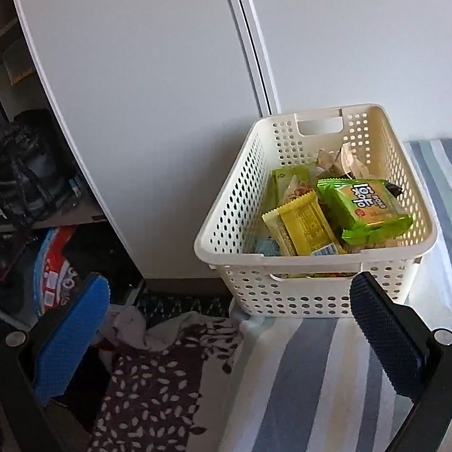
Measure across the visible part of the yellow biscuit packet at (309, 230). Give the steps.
Actual span: about 4.7 cm
Edges: (279, 245), (327, 222)
Span in pixels = sqrt((327 - 279)^2 + (245 - 222)^2) = 53 px
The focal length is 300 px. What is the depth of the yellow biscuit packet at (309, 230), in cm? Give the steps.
Distance from the camera = focal length * actual span / span in pixels = 300 * 4.7 / 53 = 26.6 cm
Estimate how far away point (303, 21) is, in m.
0.384
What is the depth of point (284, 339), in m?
0.214
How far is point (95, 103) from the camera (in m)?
0.526
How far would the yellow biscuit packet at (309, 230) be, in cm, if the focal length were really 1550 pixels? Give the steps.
Distance from the camera = focal length * actual span / span in pixels = 1550 * 4.7 / 53 = 137.5 cm
